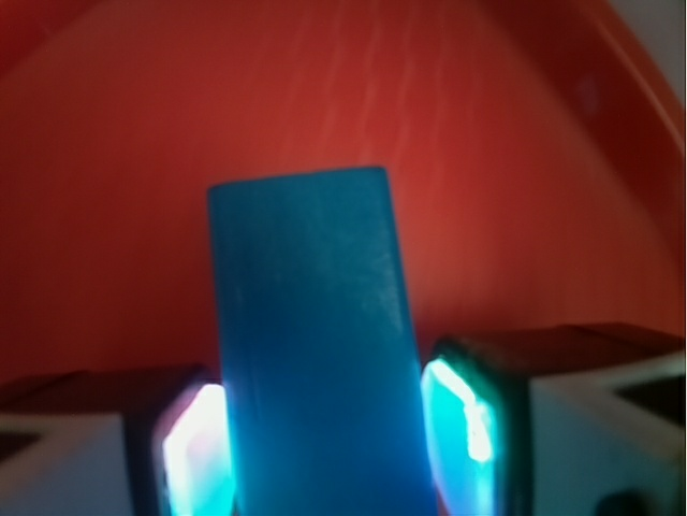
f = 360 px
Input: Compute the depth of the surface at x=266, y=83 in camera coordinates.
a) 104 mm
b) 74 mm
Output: b
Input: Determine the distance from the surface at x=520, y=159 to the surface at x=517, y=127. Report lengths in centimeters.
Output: 0.7 cm
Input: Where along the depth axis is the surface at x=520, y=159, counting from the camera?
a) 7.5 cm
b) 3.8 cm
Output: a
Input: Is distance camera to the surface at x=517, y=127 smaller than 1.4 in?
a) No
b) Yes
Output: a
